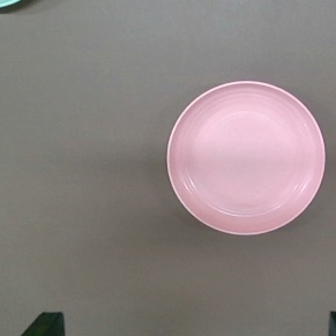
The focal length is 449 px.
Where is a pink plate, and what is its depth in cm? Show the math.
Location: (246, 158)
Endpoints: (166, 158), (324, 158)
Size in the image = 324 - 166 = 158 px
True size ≈ 19.8 cm
Depth = focal length · true size / size in the image = 449 · 19.8 / 158 = 56.3 cm
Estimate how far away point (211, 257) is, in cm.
61.3
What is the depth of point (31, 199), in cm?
59.2
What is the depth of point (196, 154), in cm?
57.5
